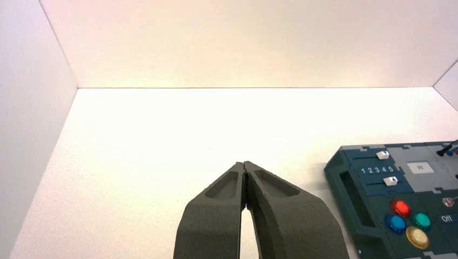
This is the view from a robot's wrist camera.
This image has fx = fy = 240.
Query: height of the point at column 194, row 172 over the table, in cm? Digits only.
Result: 0.0
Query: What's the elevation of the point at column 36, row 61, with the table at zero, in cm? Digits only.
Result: 15.3
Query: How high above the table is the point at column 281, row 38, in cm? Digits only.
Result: 15.8
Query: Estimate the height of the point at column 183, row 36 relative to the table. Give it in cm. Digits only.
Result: 15.4
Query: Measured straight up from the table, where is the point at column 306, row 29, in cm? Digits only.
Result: 18.3
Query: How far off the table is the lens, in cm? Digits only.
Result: 44.5
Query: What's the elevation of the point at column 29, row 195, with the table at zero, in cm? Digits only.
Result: 1.6
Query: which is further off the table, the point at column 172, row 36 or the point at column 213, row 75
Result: point at column 172, row 36
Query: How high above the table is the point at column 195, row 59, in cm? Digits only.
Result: 9.2
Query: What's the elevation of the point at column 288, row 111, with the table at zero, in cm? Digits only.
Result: 0.0
